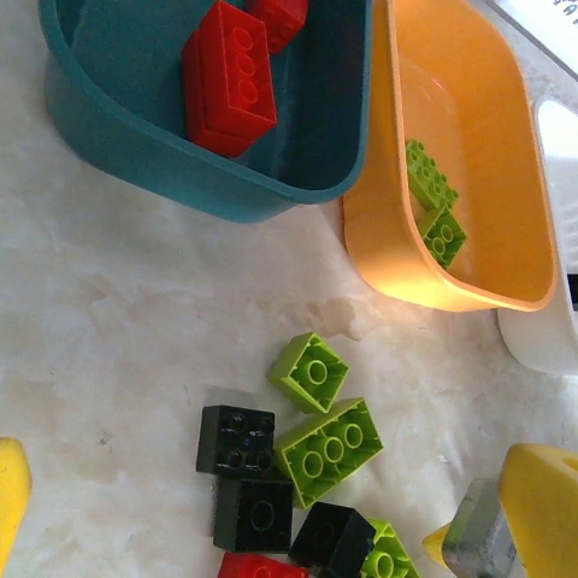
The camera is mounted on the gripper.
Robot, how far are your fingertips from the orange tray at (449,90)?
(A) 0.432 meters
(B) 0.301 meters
A
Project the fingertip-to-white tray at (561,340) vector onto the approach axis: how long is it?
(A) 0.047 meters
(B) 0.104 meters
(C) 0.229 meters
C
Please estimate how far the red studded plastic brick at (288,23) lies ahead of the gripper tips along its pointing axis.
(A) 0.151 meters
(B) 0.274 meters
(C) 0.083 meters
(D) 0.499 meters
B
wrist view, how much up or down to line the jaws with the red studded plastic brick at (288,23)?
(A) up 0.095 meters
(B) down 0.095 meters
A
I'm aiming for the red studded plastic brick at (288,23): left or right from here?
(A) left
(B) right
B
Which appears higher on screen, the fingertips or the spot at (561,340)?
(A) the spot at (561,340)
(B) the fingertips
A
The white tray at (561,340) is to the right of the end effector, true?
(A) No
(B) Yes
B
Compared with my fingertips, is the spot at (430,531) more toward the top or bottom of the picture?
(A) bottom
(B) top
A
